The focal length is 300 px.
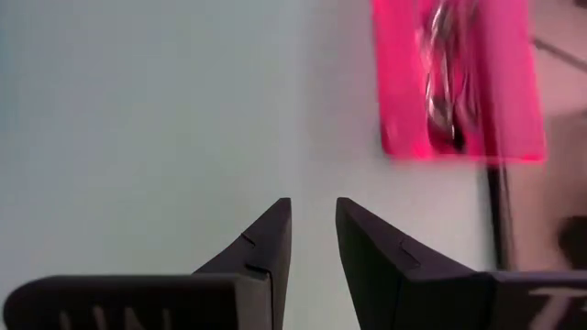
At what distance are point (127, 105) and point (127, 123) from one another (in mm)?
13

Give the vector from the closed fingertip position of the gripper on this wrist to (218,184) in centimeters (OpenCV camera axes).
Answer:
(-7.2, -0.4, 13.5)

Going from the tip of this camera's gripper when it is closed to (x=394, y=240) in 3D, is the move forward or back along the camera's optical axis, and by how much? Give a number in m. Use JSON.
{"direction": "back", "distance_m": 0.035}

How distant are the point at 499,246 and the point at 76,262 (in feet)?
1.48

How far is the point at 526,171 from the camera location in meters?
0.42

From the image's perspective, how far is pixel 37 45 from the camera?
0.20 metres

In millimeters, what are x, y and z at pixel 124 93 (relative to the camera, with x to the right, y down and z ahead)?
(-127, -54, 221)

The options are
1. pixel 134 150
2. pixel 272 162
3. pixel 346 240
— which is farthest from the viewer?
pixel 272 162

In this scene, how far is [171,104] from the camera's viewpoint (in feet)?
0.77

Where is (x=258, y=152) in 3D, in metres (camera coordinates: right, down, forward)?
(-0.032, -0.012, 0.261)

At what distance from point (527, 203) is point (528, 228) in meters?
0.04

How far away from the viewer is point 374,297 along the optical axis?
7.4cm

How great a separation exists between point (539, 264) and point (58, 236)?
554mm

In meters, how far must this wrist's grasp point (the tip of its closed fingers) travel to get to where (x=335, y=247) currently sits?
0.19

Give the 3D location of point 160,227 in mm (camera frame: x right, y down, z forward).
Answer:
(-101, 46, 224)

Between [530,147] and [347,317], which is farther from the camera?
[530,147]

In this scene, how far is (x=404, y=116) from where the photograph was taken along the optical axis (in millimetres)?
299

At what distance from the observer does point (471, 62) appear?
15.22 inches

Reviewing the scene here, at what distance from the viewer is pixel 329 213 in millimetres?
285

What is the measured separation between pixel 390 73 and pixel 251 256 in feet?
1.00

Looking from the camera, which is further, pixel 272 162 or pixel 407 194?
pixel 407 194

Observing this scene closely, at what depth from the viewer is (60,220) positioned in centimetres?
19.9

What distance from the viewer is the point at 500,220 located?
15.34 inches

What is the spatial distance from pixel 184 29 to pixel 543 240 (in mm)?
530

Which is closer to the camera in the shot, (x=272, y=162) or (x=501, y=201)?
(x=272, y=162)

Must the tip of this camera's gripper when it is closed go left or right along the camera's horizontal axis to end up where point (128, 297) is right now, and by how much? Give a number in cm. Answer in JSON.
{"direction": "left", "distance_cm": 2.9}

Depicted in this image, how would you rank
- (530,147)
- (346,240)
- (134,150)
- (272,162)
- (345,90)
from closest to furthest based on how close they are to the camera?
1. (346,240)
2. (134,150)
3. (272,162)
4. (345,90)
5. (530,147)
